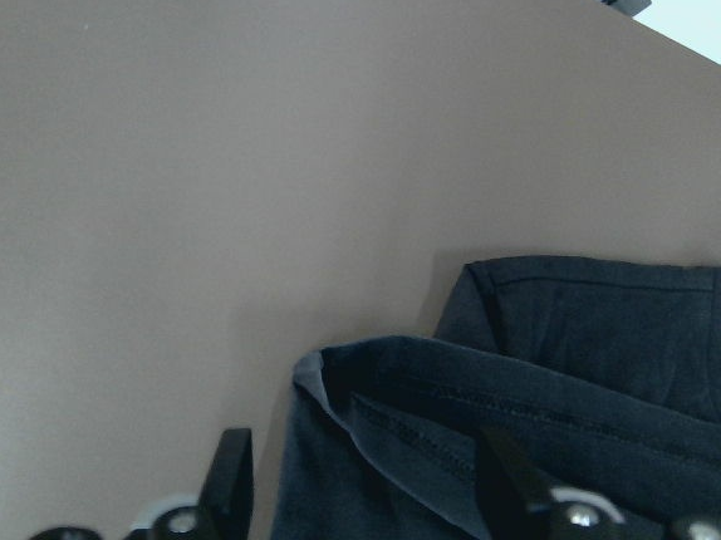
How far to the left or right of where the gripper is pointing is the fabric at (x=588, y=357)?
Around 11.0 centimetres to the right.
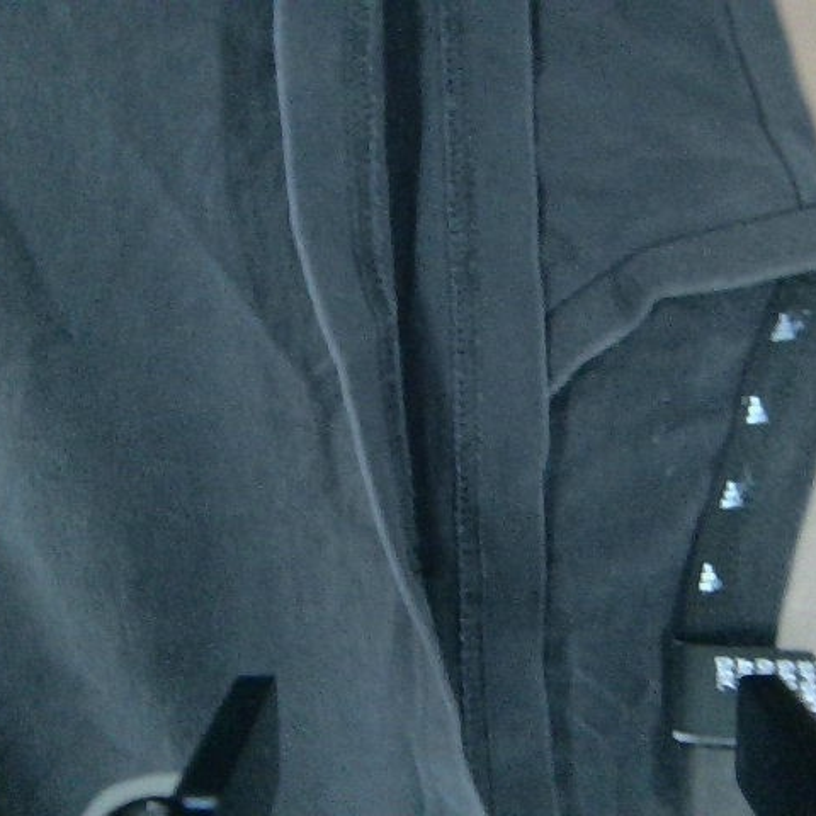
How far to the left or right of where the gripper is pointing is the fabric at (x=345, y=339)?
Around 3.9 centimetres to the left.
